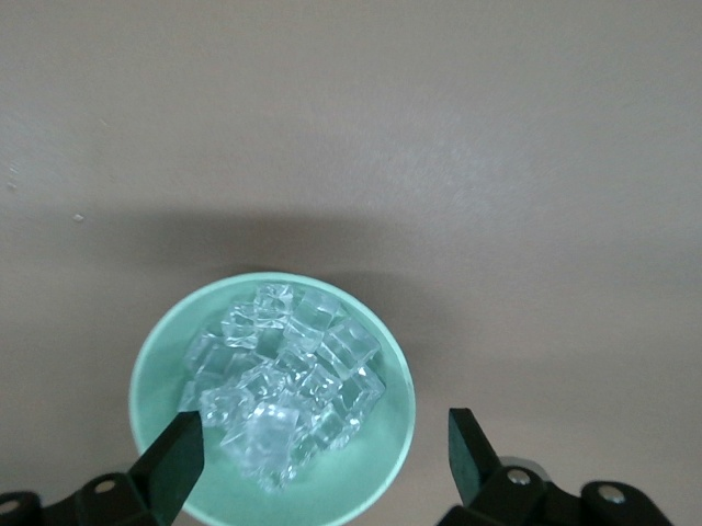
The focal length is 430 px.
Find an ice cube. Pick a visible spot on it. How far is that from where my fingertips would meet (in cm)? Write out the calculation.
Where the fingertips would meet: pixel (325, 419), depth ≈ 16.4 cm
Ice cube: pixel (308, 323), depth ≈ 21.5 cm
Forward = object depth − fingertip depth = 21.5 − 16.4 = 5.1 cm
Right of the fingertips ≈ -1.2 cm
Down from the fingertips ≈ -3.0 cm
Total distance = √(forward² + right² + down²) = √(5.1² + (-1.2)² + (-3.0)²) = 6.0 cm
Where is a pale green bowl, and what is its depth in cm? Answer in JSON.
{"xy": [332, 490], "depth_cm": 21.7}
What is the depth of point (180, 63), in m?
0.226
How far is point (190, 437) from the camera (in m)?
0.139
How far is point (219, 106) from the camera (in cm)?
23.0
